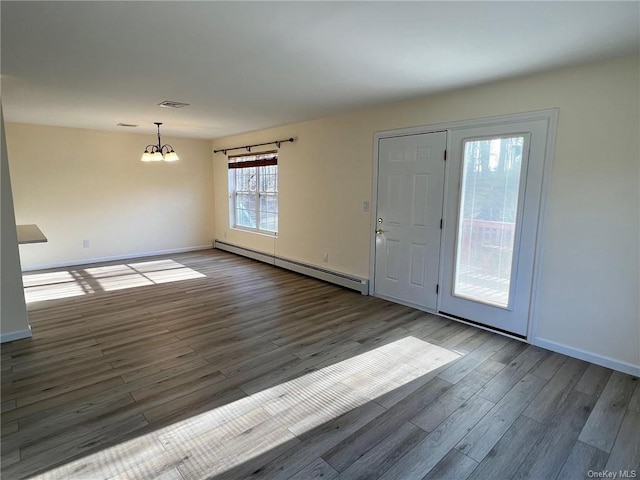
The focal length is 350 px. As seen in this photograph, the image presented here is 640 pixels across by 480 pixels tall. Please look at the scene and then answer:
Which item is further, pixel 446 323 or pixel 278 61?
pixel 446 323

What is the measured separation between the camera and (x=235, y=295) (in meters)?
4.63

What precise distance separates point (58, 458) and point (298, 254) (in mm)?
4200

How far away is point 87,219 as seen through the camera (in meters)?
6.26

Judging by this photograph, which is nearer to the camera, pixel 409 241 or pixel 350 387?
pixel 350 387

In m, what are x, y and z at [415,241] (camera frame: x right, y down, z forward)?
(1.12, 0.02, 4.11)

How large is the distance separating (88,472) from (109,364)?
1198 millimetres

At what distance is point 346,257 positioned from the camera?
5.00 meters

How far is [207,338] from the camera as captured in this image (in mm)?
3346

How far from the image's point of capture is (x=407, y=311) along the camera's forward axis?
13.4 feet

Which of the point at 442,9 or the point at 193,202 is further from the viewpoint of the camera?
the point at 193,202

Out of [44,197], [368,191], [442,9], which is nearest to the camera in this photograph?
[442,9]

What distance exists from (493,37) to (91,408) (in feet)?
11.7

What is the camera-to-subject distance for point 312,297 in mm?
4582

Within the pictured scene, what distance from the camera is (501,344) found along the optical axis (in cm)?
326

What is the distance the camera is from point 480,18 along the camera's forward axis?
2.02 metres

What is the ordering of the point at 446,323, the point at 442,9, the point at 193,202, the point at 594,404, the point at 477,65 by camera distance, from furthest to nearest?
the point at 193,202 → the point at 446,323 → the point at 477,65 → the point at 594,404 → the point at 442,9

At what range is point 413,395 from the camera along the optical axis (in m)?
2.47

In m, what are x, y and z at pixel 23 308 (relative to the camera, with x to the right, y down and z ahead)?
(-2.80, 0.65, 3.31)

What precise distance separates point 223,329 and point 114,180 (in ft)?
14.8

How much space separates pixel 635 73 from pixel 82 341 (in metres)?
5.05

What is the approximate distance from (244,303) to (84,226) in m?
3.91

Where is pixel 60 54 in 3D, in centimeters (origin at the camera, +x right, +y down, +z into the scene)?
(-191, -136, 258)
